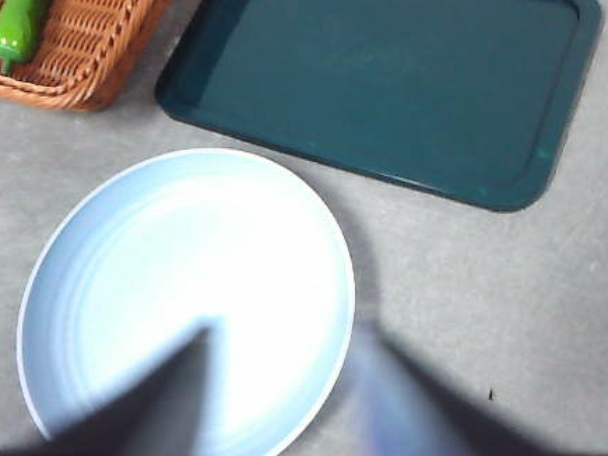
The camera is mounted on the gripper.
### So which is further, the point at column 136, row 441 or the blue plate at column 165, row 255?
The blue plate at column 165, row 255, it's more distant.

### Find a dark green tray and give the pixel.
column 387, row 65

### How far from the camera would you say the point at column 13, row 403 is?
Around 14.8 inches.

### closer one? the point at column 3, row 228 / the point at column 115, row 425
The point at column 115, row 425 is in front.

